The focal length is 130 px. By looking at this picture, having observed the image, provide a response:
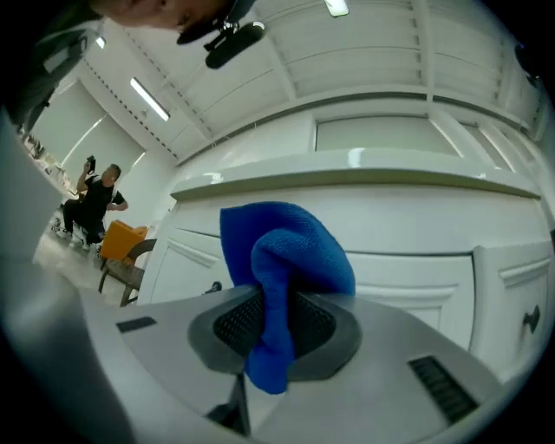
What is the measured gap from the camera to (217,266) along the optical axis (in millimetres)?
187

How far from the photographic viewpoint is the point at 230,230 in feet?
0.36

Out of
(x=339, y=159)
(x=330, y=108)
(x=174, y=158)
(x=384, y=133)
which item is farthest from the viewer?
(x=174, y=158)

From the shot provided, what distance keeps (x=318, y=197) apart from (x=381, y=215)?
82 millimetres

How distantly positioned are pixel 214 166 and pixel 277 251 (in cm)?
223.8

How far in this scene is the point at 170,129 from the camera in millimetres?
2599

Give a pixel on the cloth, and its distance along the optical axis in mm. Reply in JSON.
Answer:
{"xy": [286, 252], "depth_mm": 90}

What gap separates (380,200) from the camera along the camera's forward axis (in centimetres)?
13.2

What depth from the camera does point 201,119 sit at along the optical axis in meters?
2.26

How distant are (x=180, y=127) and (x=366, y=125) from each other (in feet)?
13.28

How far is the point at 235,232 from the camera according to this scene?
108mm

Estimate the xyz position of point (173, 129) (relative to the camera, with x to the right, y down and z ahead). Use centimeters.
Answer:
(-287.6, -249.9, 260.3)

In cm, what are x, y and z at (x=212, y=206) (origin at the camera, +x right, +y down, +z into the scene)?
(-14.0, -2.9, 26.7)

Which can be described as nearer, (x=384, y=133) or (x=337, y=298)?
(x=337, y=298)

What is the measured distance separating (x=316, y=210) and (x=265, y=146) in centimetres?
160.3

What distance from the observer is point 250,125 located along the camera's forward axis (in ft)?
6.99

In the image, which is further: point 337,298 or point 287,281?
point 287,281

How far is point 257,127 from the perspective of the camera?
2002mm
